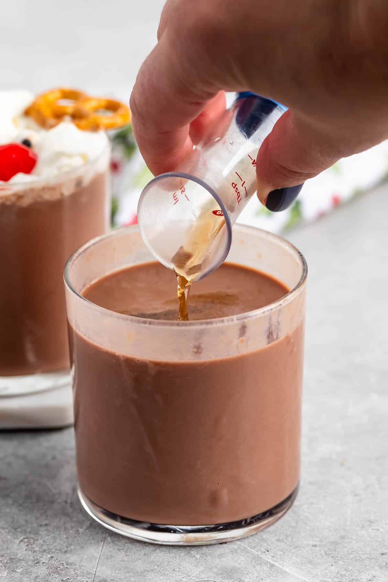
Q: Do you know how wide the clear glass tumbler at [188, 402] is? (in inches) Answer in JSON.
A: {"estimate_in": 3.1}
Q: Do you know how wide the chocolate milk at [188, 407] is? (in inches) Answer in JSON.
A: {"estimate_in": 3.1}
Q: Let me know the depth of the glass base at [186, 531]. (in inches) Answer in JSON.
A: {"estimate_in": 18.5}
